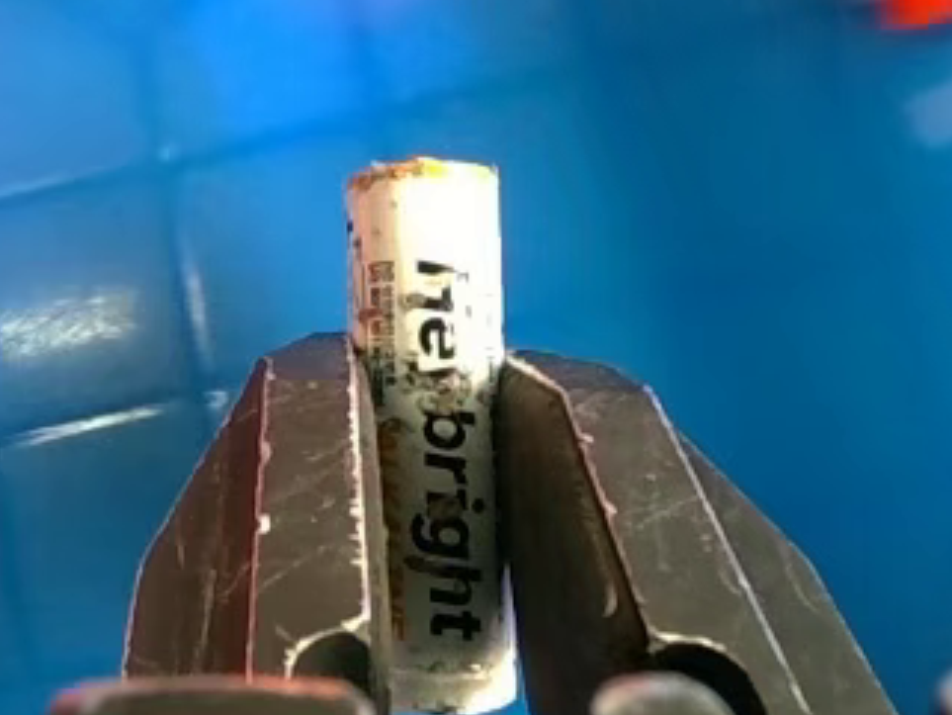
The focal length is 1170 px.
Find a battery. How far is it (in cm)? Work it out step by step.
Position in the image: (422, 215)
Edges: (420, 158), (438, 710)
Size in the image = sqrt((438 - 420)**2 + (710 - 158)**2) = 552 px
Physical size ~ 4.7 cm
Depth = focal length * physical size / size in the image = 1170 * 4.7 / 552 = 10.0 cm
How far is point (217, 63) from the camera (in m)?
0.13
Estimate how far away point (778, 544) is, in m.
0.07
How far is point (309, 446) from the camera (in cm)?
8.2
